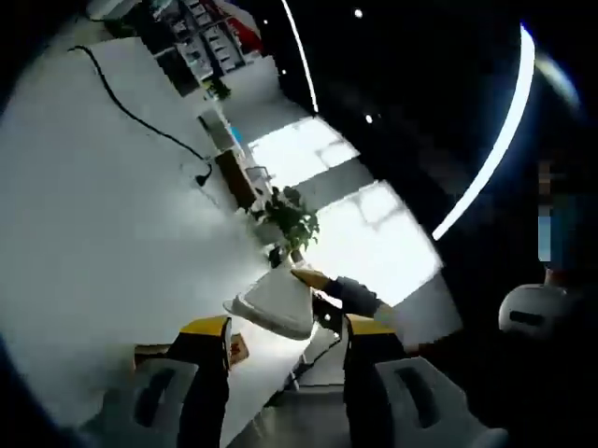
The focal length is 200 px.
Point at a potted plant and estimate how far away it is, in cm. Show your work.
Location: (285, 210)
Endpoints: (270, 197), (308, 243)
Apparent size = sqrt((308 - 270)^2 + (243 - 197)^2) = 60 px
True size ≈ 34.0 cm
Distance from the camera = focal length * true size / apparent size = 200 * 34.0 / 60 = 113.3 cm
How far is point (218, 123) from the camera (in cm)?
360.8
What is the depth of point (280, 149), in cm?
406.8
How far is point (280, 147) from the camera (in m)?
4.108
